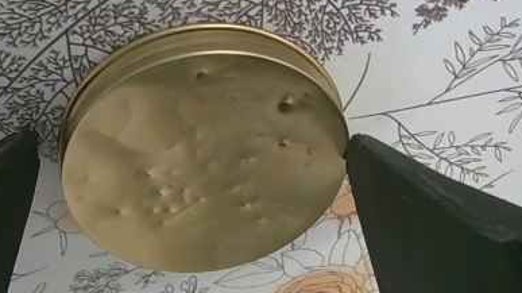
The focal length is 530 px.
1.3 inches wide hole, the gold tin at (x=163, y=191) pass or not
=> No.
